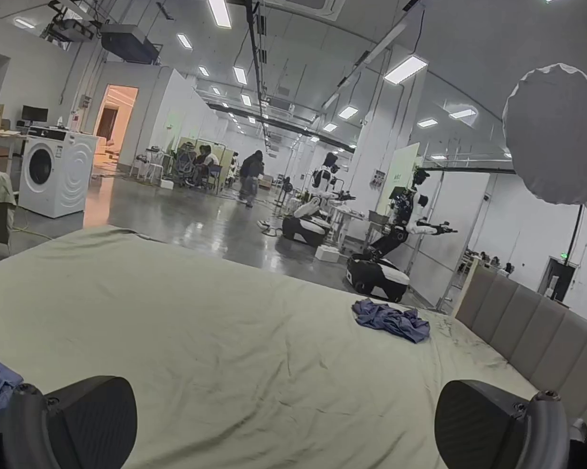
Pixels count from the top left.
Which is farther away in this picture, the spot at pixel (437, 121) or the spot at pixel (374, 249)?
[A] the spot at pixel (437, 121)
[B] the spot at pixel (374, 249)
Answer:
[A] the spot at pixel (437, 121)
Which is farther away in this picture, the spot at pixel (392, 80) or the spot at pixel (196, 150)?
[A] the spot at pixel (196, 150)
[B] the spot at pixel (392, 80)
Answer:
[A] the spot at pixel (196, 150)
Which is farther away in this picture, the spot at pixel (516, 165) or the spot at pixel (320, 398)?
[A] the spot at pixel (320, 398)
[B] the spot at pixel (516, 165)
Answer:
[B] the spot at pixel (516, 165)
